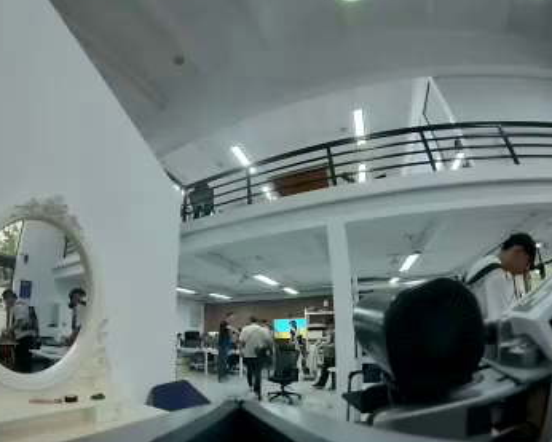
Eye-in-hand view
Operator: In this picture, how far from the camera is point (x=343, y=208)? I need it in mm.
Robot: 2892 millimeters, roughly.
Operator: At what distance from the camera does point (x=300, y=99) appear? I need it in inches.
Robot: About 164.0 inches from the camera.
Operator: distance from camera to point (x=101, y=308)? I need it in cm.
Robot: Looks like 75.9 centimeters.
